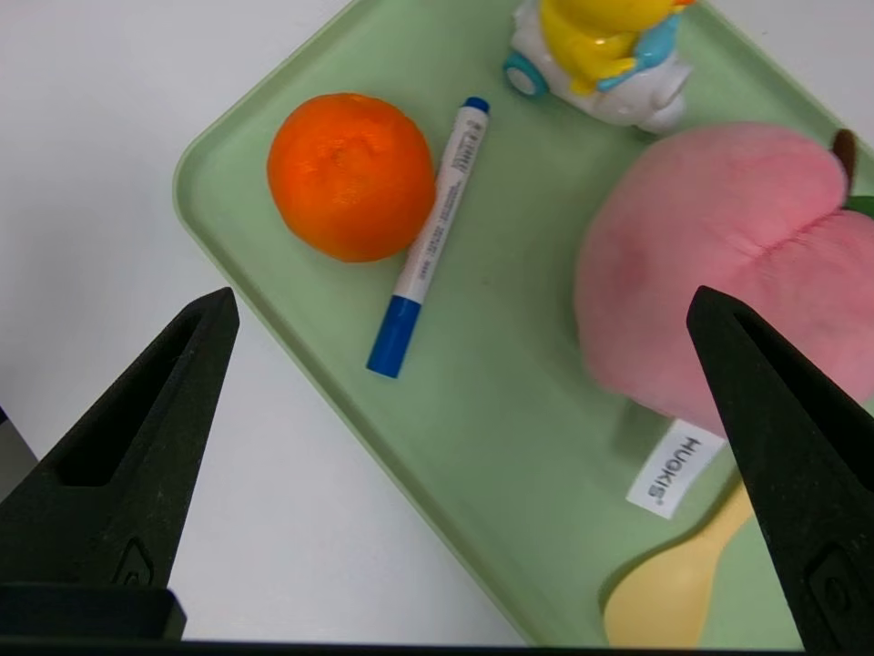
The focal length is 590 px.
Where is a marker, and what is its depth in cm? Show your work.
Pixel: (431, 240)
Edges: (380, 374), (481, 99)
Span in the image = sqrt((481 - 380)^2 + (374 - 99)^2) = 293 px
Actual span ≈ 14.5 cm
Depth = focal length * actual span / span in the image = 590 * 14.5 / 293 = 29.2 cm
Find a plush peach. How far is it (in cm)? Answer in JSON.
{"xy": [741, 273], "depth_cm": 20.3}
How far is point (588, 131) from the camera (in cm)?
29.8
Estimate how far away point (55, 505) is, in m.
0.069
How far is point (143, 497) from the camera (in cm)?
7.7
